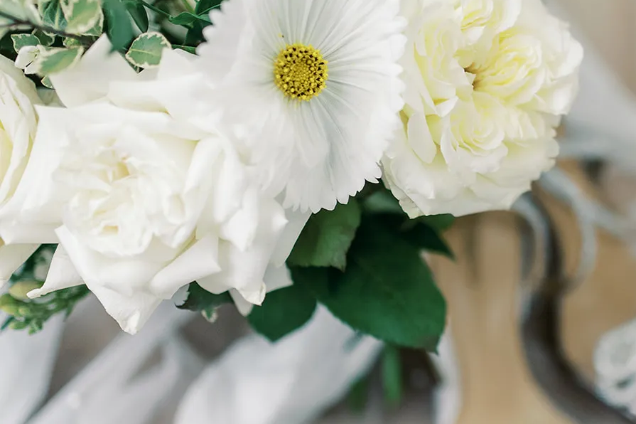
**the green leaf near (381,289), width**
3.2 centimeters

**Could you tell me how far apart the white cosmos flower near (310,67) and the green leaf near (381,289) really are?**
10.2 centimeters

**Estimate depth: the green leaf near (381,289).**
40.7 centimeters

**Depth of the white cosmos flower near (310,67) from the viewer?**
33.4 centimeters

